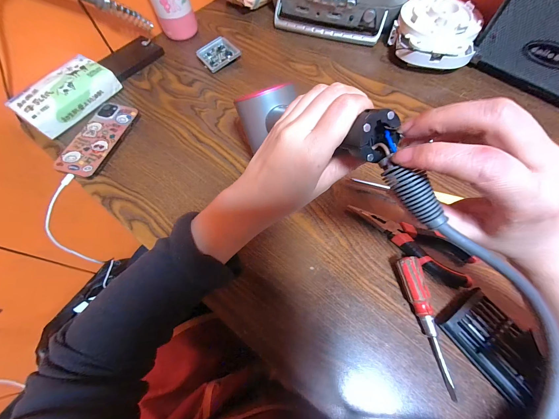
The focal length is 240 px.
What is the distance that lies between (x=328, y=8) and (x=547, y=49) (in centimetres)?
36.0

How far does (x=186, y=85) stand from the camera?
0.44 meters

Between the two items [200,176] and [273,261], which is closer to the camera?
[273,261]

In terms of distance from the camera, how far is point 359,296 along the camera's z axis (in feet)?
0.94

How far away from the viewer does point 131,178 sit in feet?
1.17

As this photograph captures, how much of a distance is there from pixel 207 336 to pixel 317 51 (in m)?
0.56

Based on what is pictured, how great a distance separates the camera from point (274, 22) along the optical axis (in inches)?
19.78

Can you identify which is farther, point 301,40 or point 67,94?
point 301,40

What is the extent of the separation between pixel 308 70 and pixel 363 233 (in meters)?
0.32

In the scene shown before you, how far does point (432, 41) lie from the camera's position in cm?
40.1

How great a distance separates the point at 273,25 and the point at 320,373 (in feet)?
2.02

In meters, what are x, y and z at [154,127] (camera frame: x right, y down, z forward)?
(-0.207, -0.137, 0.398)

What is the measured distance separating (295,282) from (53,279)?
916 mm

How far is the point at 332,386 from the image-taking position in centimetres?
24.6

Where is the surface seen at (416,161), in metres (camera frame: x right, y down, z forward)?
(0.070, -0.025, 0.123)

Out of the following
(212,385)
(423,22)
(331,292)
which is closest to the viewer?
(331,292)

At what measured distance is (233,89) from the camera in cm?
43.4

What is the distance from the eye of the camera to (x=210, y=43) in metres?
0.48

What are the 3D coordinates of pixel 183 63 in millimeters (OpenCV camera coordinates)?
(-185, -281, 462)

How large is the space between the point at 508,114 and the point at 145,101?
488 millimetres

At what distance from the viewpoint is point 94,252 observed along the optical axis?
2.049ft

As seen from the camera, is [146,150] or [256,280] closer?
[256,280]

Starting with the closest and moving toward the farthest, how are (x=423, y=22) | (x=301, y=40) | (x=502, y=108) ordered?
(x=502, y=108)
(x=423, y=22)
(x=301, y=40)
